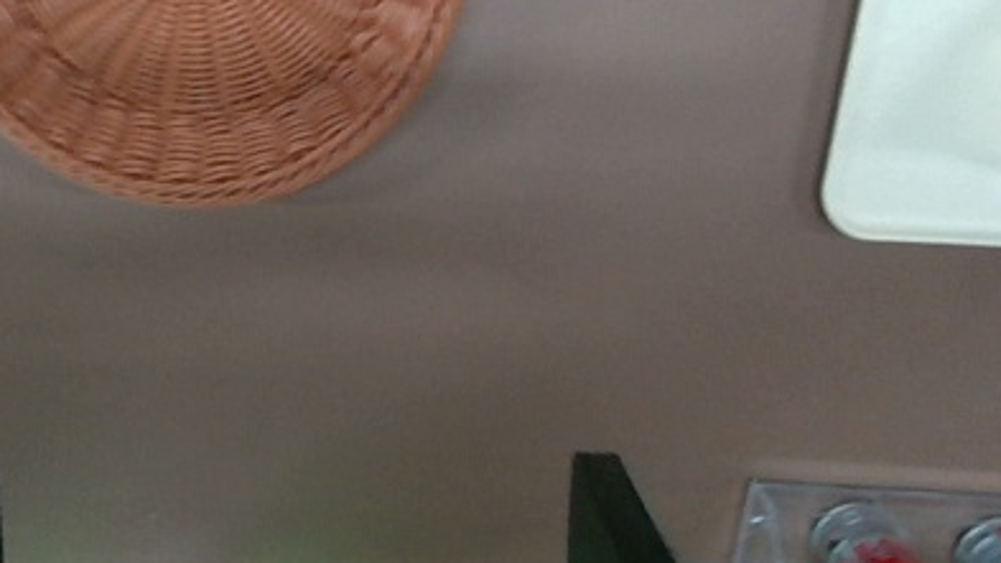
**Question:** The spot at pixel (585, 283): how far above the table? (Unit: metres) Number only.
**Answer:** 0.000

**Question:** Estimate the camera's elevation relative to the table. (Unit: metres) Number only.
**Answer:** 0.563

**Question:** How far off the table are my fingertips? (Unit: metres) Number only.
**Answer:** 0.423

